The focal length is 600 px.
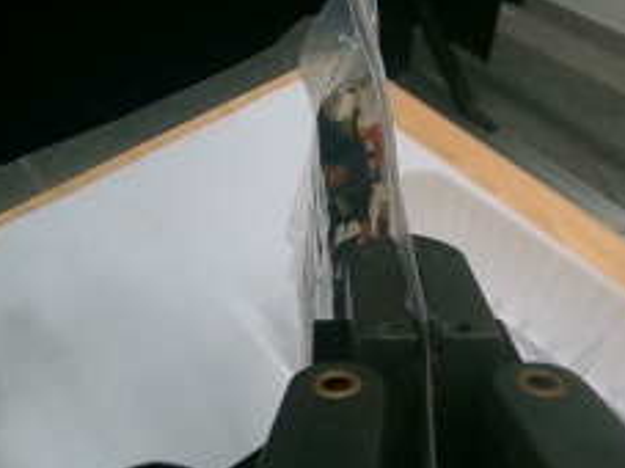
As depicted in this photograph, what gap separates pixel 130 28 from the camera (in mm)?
1486

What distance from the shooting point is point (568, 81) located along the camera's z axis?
5.504 ft

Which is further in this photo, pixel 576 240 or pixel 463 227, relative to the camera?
pixel 576 240

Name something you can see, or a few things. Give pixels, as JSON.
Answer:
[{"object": "clear shallow tray", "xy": [590, 323]}, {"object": "bag", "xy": [353, 130]}]

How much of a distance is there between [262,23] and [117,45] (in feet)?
1.381

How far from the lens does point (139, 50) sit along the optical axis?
1539 mm

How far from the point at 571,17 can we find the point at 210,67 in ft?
3.617

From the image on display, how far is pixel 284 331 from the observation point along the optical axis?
0.457 meters

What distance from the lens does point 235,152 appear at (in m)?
0.595

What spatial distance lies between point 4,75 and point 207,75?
0.524m

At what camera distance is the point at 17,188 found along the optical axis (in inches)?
60.14

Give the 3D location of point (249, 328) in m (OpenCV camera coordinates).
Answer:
(-0.048, 0.073, 0.461)

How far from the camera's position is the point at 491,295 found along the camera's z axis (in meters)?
0.445

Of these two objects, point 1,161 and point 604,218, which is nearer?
point 604,218

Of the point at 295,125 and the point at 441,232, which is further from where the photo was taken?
the point at 295,125

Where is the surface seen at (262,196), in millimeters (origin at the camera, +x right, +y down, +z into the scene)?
(-44, -34, 552)

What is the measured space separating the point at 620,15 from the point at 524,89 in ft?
1.187

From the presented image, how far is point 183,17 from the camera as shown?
1549 millimetres
